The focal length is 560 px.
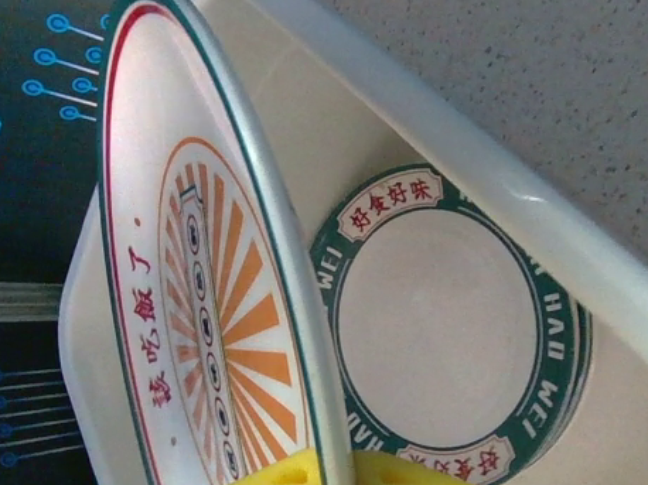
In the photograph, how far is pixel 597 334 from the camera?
0.266m

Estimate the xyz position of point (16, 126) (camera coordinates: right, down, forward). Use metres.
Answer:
(-0.303, -0.114, 0.558)

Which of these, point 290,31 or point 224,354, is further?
point 290,31

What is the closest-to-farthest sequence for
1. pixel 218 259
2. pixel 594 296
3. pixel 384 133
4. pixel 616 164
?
1. pixel 594 296
2. pixel 218 259
3. pixel 616 164
4. pixel 384 133

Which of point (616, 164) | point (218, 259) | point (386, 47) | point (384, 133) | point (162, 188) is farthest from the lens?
point (386, 47)

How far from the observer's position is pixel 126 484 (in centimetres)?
25.3

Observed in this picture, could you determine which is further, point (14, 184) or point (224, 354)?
point (14, 184)

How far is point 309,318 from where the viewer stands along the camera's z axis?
67mm

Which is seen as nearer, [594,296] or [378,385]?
[594,296]

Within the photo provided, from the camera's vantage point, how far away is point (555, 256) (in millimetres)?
111

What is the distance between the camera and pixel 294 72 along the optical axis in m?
0.264

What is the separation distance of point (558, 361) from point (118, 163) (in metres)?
0.199

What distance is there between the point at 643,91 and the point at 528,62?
65mm

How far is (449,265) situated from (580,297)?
0.191 metres

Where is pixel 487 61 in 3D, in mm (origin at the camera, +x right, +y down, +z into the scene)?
(96, -106, 329)

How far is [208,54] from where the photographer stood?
3.29 inches

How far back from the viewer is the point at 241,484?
0.250 feet

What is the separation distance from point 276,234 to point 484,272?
23.1 centimetres

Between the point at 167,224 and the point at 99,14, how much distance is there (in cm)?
40.1

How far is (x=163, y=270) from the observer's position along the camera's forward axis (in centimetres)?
19.0

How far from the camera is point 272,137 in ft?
0.973

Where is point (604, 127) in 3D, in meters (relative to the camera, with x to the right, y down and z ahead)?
(0.141, -0.058, 0.277)

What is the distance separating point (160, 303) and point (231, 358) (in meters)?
0.058
